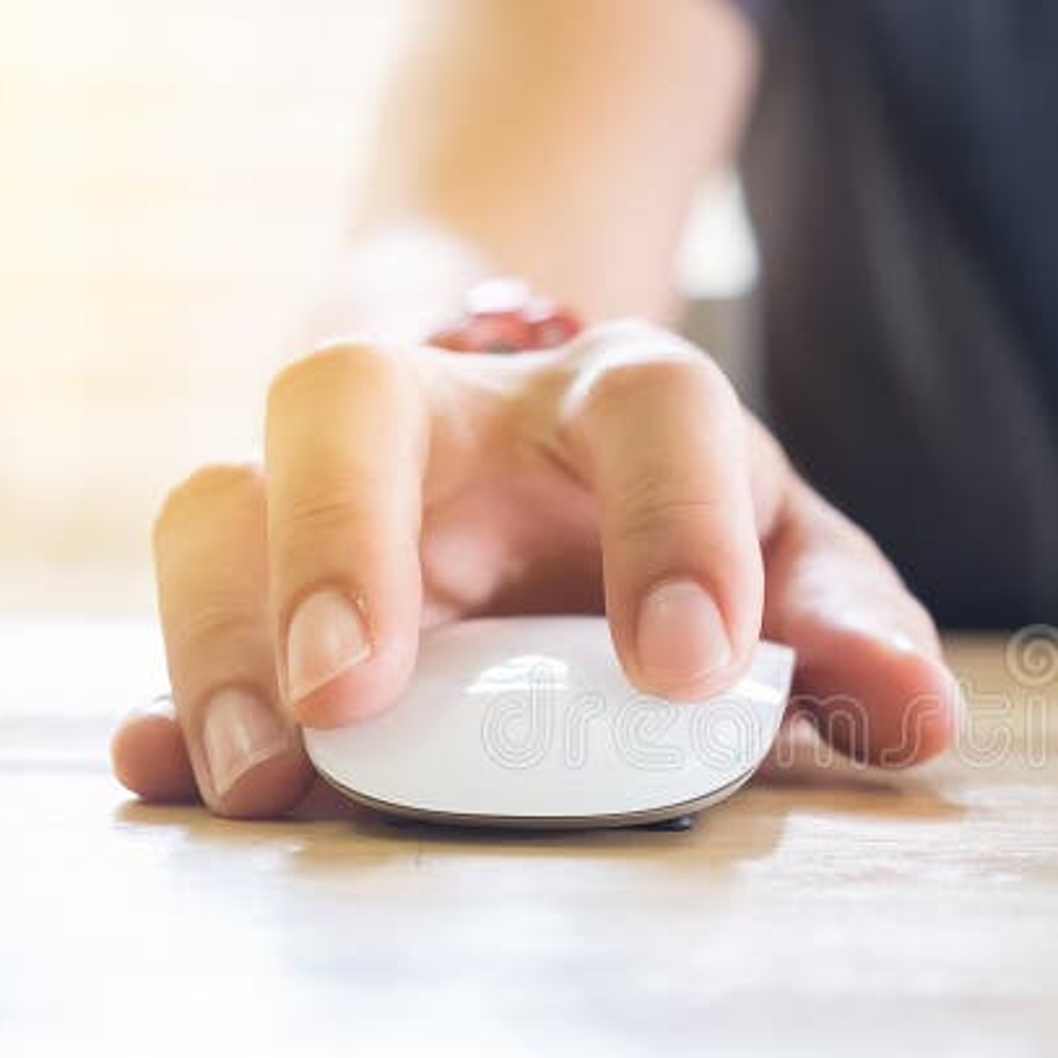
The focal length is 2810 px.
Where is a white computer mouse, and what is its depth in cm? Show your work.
Location: (549, 731)
Edge pixels: (305, 736), (778, 726)
Span in pixels = √((778 − 305)² + (736 − 726)²) = 473 px
True span ≈ 5.8 cm
Distance = focal length × true span / span in pixels = 2810 × 5.8 / 473 = 34.5 cm
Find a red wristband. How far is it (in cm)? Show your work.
Location: (508, 321)
Edge pixels: (430, 339), (575, 318)
Span in pixels = √((575 − 430)² + (339 − 318)²) = 147 px
True span ≈ 2.3 cm
Distance = focal length × true span / span in pixels = 2810 × 2.3 / 147 = 44.0 cm
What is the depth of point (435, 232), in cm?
57.9
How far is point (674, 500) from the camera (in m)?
0.360
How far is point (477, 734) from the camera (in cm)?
34.5
